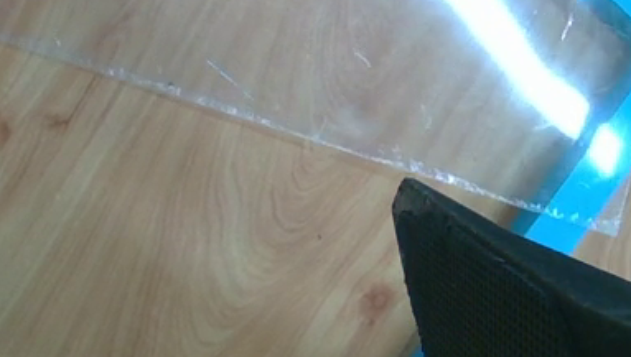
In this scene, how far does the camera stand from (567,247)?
29.8cm

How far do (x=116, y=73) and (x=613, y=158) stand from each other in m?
0.195

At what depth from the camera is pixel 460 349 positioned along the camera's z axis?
12.5 cm

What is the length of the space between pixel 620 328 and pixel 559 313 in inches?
0.41

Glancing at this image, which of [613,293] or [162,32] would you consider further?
[162,32]

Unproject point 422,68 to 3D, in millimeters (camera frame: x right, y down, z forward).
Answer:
(41, -44, 293)

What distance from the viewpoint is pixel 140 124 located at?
256 mm

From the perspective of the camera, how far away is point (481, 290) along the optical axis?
116 mm

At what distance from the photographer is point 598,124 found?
0.999 feet

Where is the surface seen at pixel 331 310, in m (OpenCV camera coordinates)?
(0.005, 0.050, 0.288)

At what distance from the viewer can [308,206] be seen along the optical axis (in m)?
0.281

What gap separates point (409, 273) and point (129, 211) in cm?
13.7

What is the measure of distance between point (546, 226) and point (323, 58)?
106 mm

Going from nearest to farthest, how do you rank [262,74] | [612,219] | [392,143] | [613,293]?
[613,293]
[262,74]
[392,143]
[612,219]

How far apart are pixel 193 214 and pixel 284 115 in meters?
0.051

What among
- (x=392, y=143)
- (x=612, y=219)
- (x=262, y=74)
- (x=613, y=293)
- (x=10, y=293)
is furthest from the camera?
(x=612, y=219)

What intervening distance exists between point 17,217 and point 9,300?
0.030 metres

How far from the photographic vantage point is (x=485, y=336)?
0.377 feet

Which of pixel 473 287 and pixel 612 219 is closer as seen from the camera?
pixel 473 287

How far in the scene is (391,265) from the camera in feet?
0.968

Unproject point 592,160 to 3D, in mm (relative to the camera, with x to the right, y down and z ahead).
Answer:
(105, -8, 299)

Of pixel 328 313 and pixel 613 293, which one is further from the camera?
pixel 328 313

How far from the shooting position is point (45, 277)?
0.248 metres
